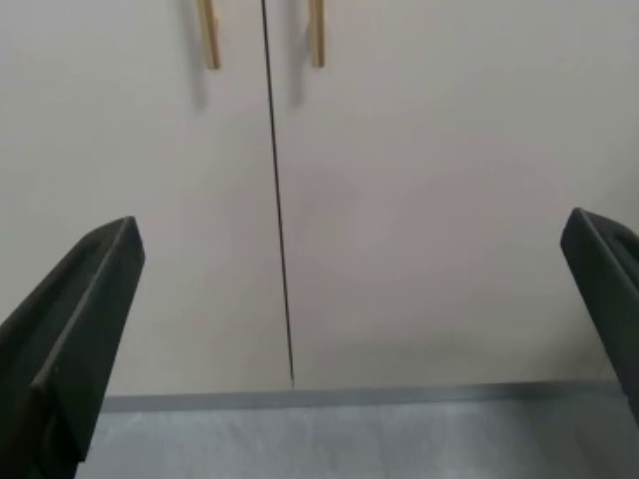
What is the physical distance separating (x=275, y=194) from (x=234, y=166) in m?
0.051

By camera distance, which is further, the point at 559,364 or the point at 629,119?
the point at 559,364

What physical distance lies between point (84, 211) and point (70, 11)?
195mm

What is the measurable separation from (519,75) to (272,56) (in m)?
0.213

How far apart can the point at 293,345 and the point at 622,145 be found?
16.87 inches

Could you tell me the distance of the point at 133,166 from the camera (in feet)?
1.725

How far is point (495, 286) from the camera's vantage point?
65.7 cm

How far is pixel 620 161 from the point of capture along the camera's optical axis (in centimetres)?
55.4

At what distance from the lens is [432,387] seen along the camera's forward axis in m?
0.782

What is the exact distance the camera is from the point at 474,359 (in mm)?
747

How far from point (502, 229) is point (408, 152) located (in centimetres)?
14.7

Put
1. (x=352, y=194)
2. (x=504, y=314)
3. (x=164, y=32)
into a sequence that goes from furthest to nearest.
(x=504, y=314)
(x=352, y=194)
(x=164, y=32)

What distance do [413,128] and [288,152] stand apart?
0.385 feet

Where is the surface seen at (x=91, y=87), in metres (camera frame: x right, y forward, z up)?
(-0.192, 0.474, 0.128)

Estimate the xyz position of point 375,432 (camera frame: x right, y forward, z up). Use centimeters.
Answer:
(8.4, 84.1, -29.2)

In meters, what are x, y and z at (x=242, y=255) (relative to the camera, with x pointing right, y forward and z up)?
(-0.083, 0.606, -0.017)

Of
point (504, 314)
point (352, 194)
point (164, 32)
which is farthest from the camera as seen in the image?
point (504, 314)

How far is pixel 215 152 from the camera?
0.522 metres

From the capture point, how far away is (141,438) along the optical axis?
833 millimetres

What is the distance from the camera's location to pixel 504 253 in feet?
2.050

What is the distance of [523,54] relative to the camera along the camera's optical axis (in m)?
0.479

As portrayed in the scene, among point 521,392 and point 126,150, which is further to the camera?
point 521,392

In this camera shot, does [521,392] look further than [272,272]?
Yes
